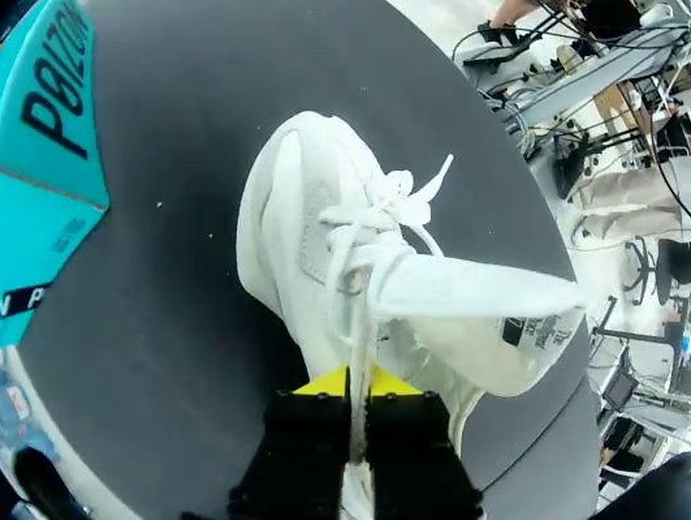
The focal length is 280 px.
Question: Let me know the depth of point (145, 279).
Answer: 192 millimeters

Question: what depth is point (164, 121) at
Answer: 197 millimeters

Question: Estimate the distance that separates point (188, 365) and point (164, 121).
Answer: 226 millimeters

Question: Tell me the distance from the viewpoint to point (188, 145).
Answer: 201 millimeters

Question: For this image, determine the depth of point (194, 157).
Answer: 202 millimeters

